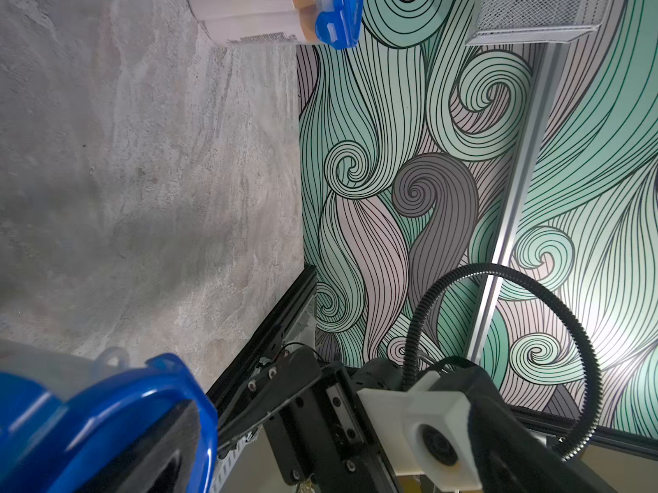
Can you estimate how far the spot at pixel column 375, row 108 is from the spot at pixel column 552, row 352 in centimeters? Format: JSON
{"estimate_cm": 63.8}

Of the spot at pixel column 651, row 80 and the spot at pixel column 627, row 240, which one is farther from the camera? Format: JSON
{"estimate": "spot at pixel column 627, row 240"}

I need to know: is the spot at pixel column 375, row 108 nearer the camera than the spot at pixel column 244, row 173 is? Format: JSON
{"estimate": false}

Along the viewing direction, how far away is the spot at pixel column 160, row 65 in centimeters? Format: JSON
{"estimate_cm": 23.4}

